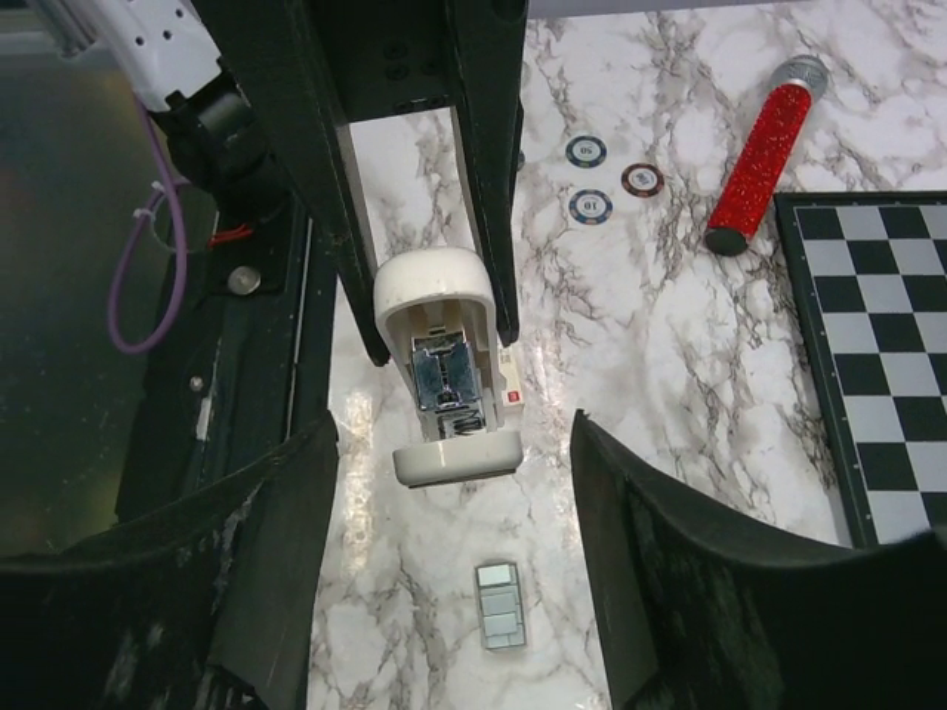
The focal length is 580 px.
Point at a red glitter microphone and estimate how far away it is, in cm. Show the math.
Position in the image: (801, 80)
Opposite edges: (746, 145), (785, 164)
Span in the image = sqrt((785 - 746)**2 + (164 - 145)**2) = 43 px
Physical span ~ 3.7 cm
Depth = focal length * physical span / span in the image = 580 * 3.7 / 43 = 49.9 cm
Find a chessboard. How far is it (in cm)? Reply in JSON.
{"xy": [866, 252], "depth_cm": 48.3}
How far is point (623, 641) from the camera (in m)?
0.099
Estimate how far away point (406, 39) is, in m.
0.152
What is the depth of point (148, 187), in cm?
57.5
